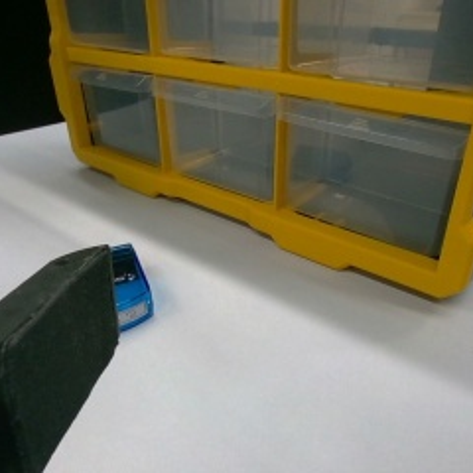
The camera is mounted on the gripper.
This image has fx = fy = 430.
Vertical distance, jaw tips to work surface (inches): 3.9
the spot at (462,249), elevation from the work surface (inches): 1.7
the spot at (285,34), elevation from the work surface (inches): 5.5
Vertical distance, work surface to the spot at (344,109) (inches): 4.1
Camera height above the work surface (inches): 6.4
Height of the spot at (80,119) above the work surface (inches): 2.0
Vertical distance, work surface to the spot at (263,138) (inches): 2.8
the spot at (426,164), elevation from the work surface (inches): 3.1
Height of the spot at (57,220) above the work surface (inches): 0.0
